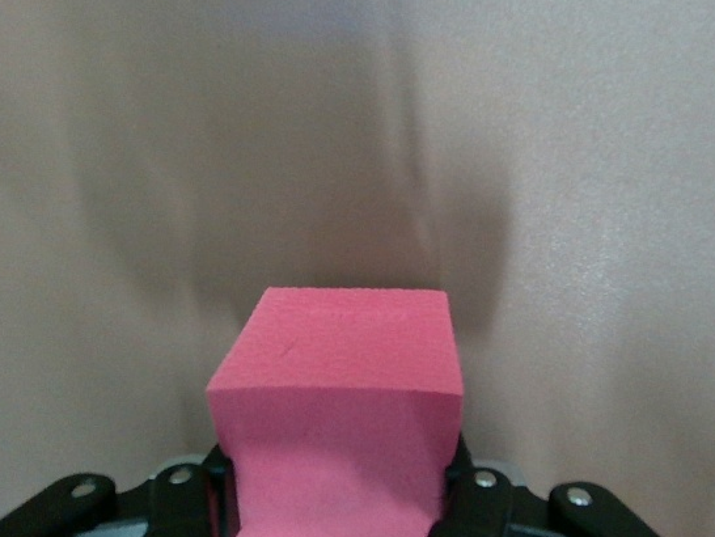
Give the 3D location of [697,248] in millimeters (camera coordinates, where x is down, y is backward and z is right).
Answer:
(-6, -151, 105)

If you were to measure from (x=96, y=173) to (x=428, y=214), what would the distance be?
0.387 feet

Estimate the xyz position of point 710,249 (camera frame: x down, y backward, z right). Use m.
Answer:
(-0.006, -0.151, 0.109)

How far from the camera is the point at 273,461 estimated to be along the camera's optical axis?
0.13 metres

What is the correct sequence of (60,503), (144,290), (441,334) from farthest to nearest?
(144,290)
(441,334)
(60,503)

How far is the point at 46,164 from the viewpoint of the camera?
7.26 inches

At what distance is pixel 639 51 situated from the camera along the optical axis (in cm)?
13.8

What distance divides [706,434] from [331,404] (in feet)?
0.45

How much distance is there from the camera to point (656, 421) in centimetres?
17.0

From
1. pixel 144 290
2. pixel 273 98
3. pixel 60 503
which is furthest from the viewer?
pixel 144 290

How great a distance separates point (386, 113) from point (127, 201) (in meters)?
0.10

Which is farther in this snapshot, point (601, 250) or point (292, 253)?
point (292, 253)

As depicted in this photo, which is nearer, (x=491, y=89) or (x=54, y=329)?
(x=491, y=89)

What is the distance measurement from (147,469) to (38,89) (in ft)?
0.51

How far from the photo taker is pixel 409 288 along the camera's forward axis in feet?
0.57

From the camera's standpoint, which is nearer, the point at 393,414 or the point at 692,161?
the point at 393,414

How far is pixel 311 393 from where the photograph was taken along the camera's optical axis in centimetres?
11.9

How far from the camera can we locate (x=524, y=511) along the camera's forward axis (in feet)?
0.35

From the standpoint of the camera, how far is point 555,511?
0.356 ft

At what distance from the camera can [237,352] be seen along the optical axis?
131 millimetres

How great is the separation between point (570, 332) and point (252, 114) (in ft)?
0.42

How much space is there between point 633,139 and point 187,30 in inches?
5.55

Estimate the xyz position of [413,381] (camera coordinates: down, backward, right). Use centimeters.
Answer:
(2.7, -12.0, 1.3)
